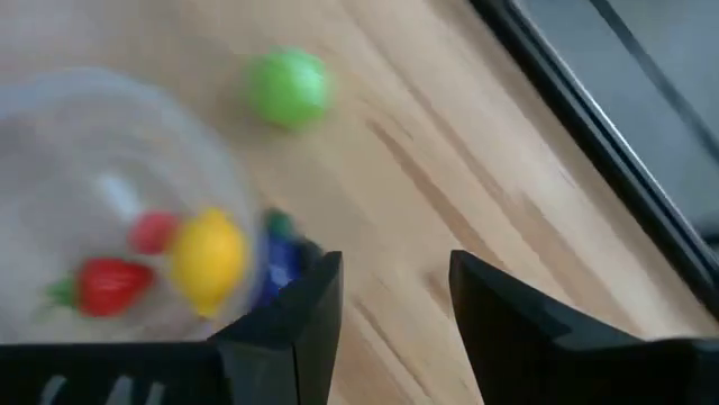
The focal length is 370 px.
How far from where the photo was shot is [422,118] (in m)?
0.287

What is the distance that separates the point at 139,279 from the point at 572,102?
347mm

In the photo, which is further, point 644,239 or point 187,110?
point 644,239

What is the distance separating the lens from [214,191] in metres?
0.245

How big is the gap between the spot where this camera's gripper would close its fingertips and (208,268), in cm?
13.0

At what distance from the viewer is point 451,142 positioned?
0.947 feet

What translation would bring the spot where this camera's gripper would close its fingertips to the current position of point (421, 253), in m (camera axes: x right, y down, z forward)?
(0.030, 0.017, 0.160)

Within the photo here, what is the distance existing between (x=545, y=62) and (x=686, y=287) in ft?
0.754

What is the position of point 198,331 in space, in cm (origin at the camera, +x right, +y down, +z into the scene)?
(-10.6, 8.0, 22.9)

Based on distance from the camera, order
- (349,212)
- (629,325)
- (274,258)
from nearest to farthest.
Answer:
(274,258)
(349,212)
(629,325)

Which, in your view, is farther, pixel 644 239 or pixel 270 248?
pixel 644 239

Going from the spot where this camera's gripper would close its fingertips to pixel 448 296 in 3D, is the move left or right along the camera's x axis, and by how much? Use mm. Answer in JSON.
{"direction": "right", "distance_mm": 50}

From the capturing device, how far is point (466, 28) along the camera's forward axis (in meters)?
0.309

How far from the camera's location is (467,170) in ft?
0.944

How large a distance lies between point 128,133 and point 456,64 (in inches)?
9.82

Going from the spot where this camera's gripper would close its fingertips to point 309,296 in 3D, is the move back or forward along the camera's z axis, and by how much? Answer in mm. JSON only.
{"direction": "back", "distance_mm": 34}

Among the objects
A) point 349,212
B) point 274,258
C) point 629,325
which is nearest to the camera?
point 274,258

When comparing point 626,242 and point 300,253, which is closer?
point 300,253

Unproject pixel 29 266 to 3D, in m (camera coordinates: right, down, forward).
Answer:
(-0.201, 0.036, 0.216)

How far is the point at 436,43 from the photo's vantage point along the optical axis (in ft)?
0.986

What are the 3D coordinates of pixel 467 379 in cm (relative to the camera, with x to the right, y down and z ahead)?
(7.3, 12.6, 26.2)

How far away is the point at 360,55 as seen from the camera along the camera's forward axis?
0.284m

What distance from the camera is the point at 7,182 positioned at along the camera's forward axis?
22.1 cm

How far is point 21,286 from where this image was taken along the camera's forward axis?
214 mm

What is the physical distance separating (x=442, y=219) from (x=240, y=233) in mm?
145

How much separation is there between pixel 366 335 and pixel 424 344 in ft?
0.139

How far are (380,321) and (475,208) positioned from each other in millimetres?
112
